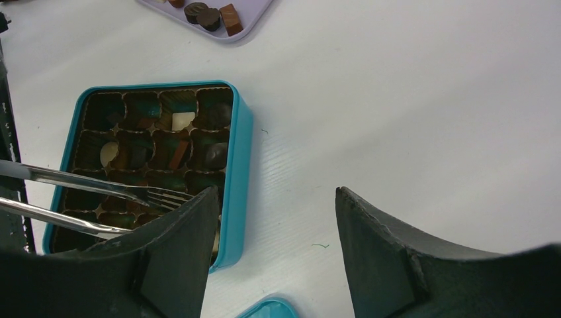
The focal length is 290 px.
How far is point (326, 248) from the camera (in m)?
0.28
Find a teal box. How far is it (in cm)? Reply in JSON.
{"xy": [236, 178], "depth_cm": 27.6}
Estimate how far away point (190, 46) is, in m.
0.37
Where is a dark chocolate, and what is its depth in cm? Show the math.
Pixel: (209, 16)
Edges: (196, 19), (220, 19)
Apparent size = 220 - 196 = 24 px
Actual size ~ 3.1 cm
Distance = focal length * actual size / apparent size = 290 * 3.1 / 24 = 37.5 cm
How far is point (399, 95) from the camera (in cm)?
30.9
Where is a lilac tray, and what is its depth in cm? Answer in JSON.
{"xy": [250, 16], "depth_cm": 36.5}
